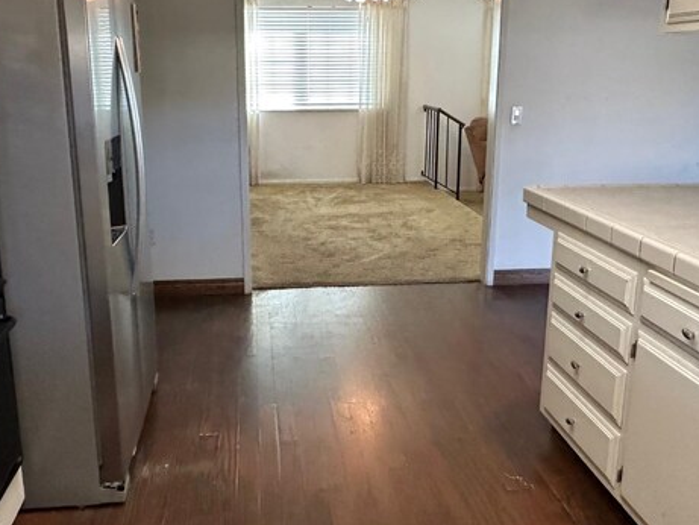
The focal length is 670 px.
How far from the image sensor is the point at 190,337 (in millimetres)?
3547

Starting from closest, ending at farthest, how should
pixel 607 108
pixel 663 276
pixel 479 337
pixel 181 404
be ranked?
pixel 663 276, pixel 181 404, pixel 479 337, pixel 607 108

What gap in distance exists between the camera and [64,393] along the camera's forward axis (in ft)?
6.72

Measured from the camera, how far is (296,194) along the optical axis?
24.0 ft

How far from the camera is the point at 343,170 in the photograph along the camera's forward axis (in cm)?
804

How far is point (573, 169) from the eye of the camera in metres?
4.35

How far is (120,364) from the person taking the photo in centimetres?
218

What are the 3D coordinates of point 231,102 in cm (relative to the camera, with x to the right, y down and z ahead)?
(-71, -97, 394)

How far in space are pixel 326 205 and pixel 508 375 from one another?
3.88 meters

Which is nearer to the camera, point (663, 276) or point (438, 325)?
point (663, 276)

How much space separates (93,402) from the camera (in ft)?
6.81

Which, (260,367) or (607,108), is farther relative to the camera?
(607,108)

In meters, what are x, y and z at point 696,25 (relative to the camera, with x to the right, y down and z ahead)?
(1.18, -0.81, 2.29)

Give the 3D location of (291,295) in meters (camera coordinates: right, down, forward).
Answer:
(-0.37, 0.20, 4.23)

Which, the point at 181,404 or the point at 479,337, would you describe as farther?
the point at 479,337

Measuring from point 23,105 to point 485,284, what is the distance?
3.27 m

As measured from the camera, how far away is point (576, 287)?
91.0 inches

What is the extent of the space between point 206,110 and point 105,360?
2.22 metres

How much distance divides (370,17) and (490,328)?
4.91 m

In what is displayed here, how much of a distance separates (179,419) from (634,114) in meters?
3.37

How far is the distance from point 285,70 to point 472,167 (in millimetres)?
2459

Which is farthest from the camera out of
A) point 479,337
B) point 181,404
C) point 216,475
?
point 479,337

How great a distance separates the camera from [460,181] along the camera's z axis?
785 cm
